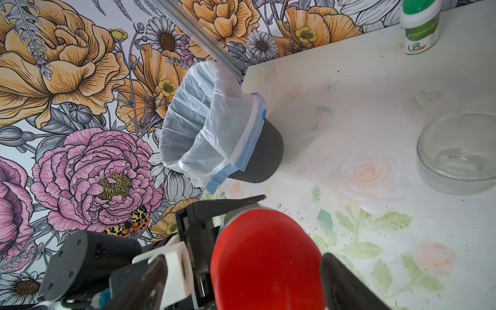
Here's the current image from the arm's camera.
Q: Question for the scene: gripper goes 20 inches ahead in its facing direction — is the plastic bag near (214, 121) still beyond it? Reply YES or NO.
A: NO
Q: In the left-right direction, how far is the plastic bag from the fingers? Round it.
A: 2 inches to the left
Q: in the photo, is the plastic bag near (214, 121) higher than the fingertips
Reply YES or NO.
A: YES
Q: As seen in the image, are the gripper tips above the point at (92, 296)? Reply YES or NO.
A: YES
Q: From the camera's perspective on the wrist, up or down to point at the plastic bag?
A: up
